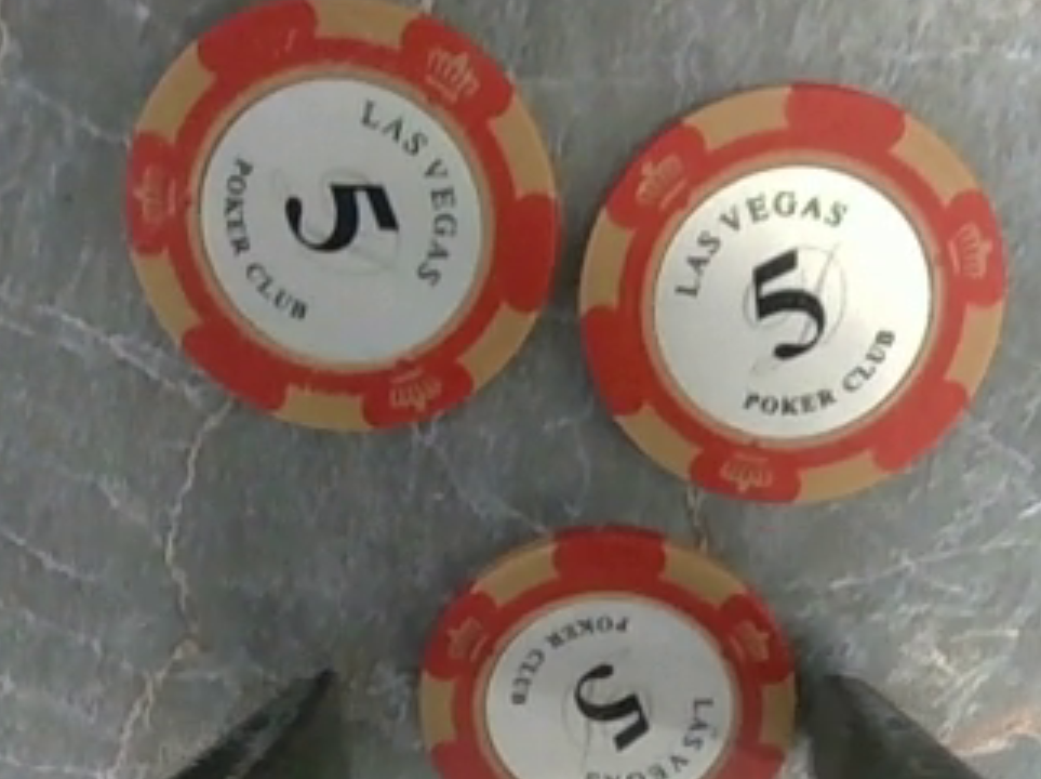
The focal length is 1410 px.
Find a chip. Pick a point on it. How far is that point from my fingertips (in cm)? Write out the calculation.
Where the fingertips would meet: at (577, 706), depth: about 14.9 cm
Chip: at (338, 176), depth: about 12.7 cm
Ahead = object depth - fingertip depth = 12.7 - 14.9 = -2.2 cm
Right of the fingertips: about -2.1 cm
Down from the fingertips: about -5.1 cm
Distance = sqrt(ahead^2 + right^2 + down^2) = sqrt((-2.2)^2 + (-2.1)^2 + (-5.1)^2) = 5.9 cm
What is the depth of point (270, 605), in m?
0.147
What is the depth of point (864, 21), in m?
0.125
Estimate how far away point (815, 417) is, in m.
0.136
